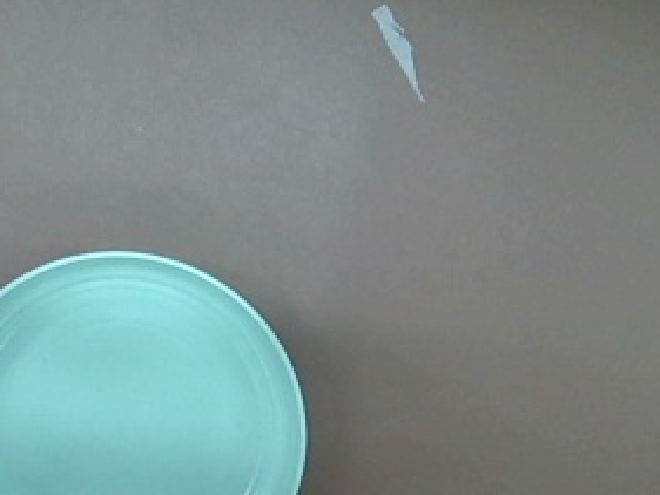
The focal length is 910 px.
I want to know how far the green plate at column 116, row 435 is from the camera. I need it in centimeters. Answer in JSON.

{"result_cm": 48.0}

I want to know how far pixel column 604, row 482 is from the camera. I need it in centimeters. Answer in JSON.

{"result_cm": 53.4}

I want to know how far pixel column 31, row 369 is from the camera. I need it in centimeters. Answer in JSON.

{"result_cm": 47.0}

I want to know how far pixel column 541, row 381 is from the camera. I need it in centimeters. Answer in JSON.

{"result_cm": 52.4}

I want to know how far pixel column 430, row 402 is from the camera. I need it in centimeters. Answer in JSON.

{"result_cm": 51.4}

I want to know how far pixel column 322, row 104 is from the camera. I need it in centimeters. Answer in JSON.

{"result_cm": 49.6}

